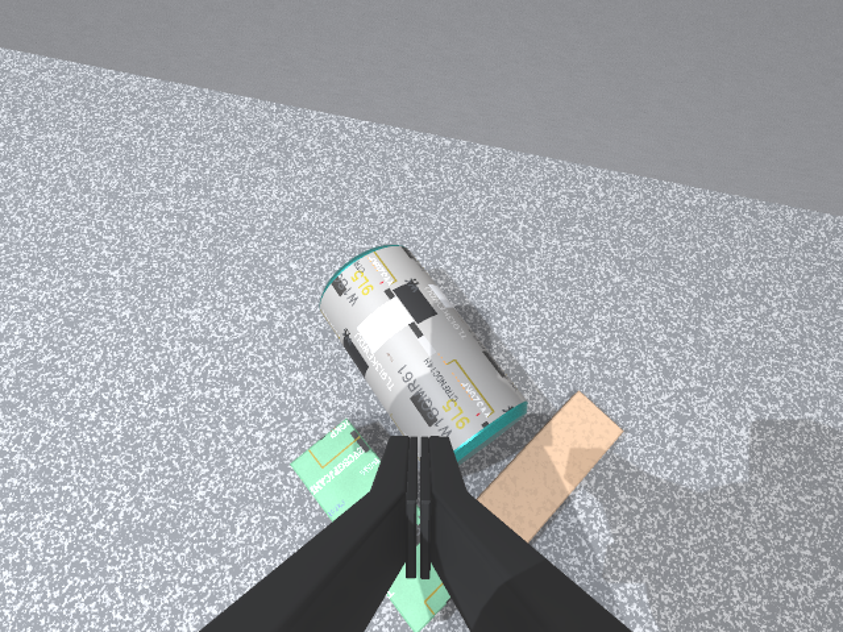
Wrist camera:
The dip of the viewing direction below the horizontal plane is 66 deg.
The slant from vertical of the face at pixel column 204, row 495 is 90 deg.
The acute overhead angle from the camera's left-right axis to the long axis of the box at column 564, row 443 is 44 deg.
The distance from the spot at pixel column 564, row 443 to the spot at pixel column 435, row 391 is 9.3 cm.
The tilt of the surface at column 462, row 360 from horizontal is 18 deg.
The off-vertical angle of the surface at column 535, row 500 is 90 deg.
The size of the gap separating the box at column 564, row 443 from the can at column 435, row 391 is 1.4 cm.
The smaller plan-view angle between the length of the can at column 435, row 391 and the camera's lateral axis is 55 deg.
